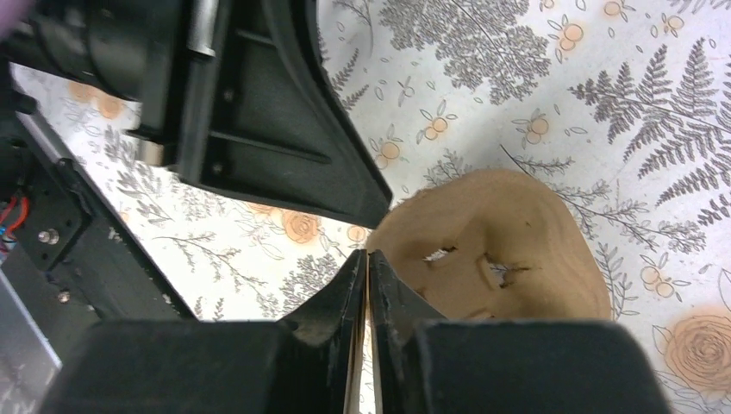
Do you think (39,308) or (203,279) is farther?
(39,308)

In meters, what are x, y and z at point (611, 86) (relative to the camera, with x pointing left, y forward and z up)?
(-0.144, 0.218, 0.074)

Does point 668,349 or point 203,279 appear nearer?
point 668,349

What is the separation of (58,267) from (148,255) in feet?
0.309

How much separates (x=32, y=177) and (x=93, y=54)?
27.0 centimetres

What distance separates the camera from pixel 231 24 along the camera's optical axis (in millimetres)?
133

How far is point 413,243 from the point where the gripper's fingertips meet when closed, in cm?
2.5

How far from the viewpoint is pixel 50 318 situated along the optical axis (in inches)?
12.99

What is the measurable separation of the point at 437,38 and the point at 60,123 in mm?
347

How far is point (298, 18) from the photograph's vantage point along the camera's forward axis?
16.2cm

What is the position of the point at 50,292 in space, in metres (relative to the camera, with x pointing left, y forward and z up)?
(0.286, 0.331, -0.073)

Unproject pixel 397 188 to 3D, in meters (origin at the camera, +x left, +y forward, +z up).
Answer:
(-0.019, 0.252, 0.015)

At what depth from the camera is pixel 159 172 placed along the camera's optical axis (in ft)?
1.010

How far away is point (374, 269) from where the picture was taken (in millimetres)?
120

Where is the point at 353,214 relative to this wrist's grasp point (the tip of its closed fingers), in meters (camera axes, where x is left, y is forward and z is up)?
(0.006, 0.011, 0.017)

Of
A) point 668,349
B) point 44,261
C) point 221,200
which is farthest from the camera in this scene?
point 44,261

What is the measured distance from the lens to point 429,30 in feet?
0.821

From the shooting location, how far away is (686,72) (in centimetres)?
20.8

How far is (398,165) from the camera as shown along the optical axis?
252 millimetres

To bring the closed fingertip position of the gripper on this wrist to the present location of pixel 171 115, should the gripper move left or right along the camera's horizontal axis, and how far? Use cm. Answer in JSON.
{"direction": "left", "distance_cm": 7.5}

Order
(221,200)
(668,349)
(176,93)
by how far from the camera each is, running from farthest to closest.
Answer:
(221,200), (668,349), (176,93)

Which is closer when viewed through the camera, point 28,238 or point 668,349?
point 668,349

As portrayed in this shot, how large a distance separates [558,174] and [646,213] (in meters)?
0.052

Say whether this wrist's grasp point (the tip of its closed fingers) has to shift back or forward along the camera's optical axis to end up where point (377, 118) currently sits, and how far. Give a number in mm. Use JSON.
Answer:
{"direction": "forward", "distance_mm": 108}

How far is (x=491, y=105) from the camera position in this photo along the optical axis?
0.237 m

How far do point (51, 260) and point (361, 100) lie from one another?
308 millimetres

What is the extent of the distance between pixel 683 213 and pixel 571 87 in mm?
95
